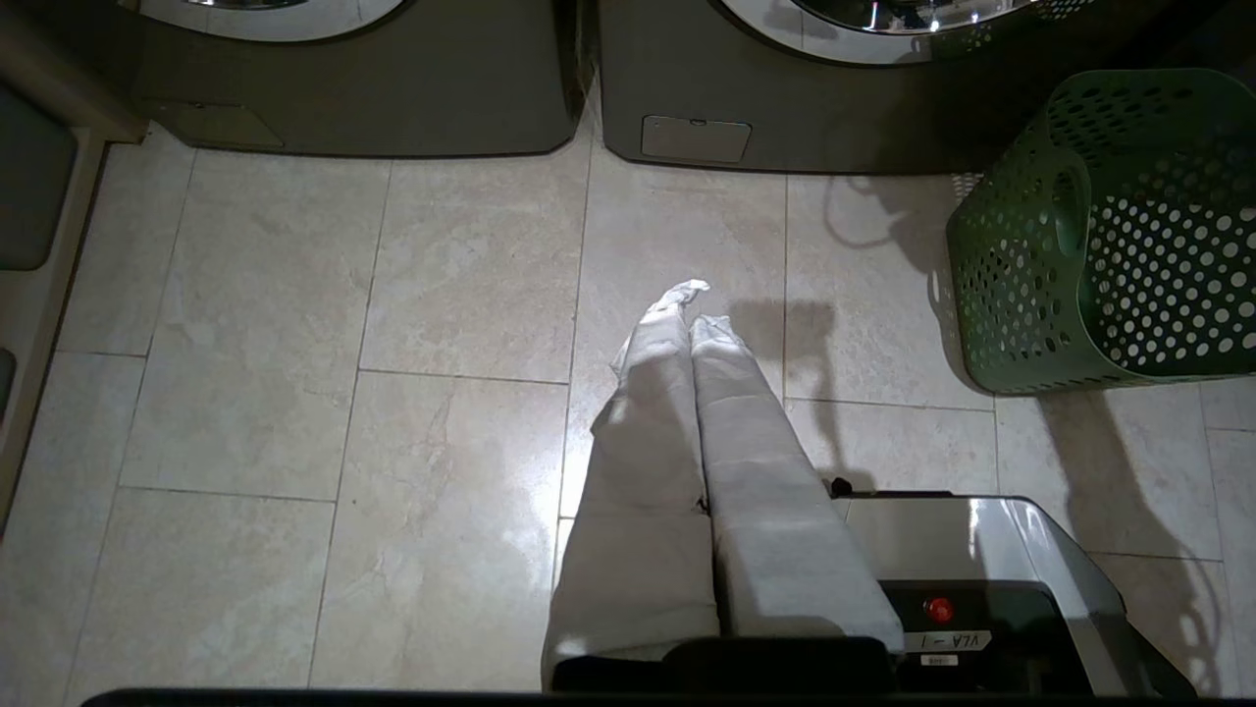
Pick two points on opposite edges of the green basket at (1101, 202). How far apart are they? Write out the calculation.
Actual size: about 39.5 cm
Edges: (1099, 72), (1106, 384)
Size in the image = sqrt((1106 - 1099)^2 + (384 - 72)^2) = 312 px
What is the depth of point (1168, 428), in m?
1.01
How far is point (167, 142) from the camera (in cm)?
112.1
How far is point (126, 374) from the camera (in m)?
1.03
